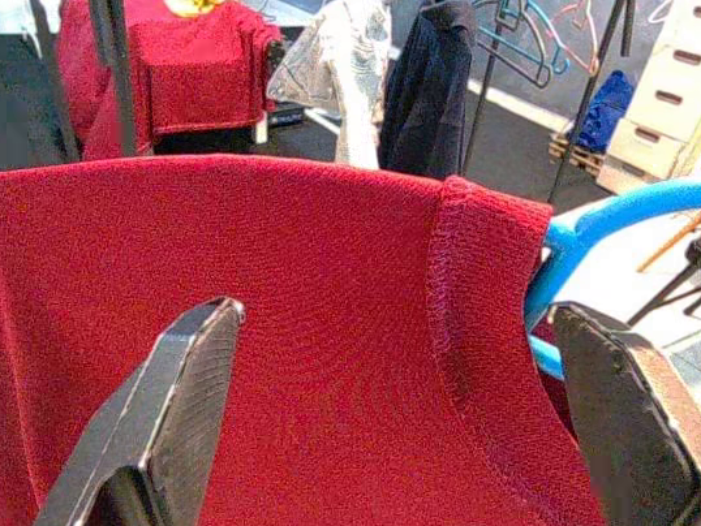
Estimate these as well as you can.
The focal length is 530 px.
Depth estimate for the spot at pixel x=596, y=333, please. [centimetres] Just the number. 9
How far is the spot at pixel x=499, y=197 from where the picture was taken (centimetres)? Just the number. 11
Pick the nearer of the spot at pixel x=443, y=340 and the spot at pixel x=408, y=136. spot at pixel x=443, y=340
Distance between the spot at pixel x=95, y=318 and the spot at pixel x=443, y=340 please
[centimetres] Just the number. 11
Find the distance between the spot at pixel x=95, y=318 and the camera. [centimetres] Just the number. 16
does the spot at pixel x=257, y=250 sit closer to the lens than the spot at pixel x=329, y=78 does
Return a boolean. True
